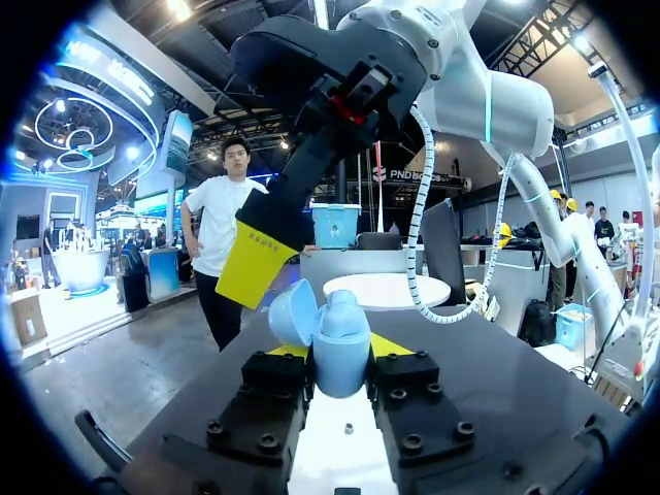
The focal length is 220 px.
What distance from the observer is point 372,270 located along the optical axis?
1420 mm

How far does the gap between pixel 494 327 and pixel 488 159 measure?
16.756ft

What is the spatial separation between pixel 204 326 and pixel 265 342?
6.780ft

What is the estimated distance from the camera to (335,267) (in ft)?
4.654

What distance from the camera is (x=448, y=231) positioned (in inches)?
37.46

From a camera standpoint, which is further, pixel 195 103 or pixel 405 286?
pixel 195 103

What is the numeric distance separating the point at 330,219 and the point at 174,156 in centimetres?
268.7

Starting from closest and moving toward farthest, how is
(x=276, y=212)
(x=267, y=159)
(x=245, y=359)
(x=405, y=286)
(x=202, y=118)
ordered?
(x=276, y=212) → (x=245, y=359) → (x=405, y=286) → (x=202, y=118) → (x=267, y=159)

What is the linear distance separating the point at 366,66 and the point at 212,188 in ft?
3.988

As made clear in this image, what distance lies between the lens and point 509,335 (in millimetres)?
382

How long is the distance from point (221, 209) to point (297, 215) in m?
1.160

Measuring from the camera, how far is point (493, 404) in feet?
0.631

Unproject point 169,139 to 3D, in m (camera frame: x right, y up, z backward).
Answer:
(-2.386, 1.579, -2.024)

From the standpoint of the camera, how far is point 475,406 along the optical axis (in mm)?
201

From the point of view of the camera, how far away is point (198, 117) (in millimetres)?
2721

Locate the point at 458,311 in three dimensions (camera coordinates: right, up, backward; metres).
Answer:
(0.368, -0.185, -0.587)

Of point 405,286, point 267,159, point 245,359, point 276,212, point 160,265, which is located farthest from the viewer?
point 267,159

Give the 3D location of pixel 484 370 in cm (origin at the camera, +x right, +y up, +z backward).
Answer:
(25.7, -21.1, -28.2)

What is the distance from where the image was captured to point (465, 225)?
17.975ft

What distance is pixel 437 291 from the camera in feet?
3.120

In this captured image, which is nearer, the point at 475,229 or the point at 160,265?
the point at 160,265

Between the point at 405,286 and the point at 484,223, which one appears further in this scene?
the point at 484,223

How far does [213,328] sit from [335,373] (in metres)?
1.477
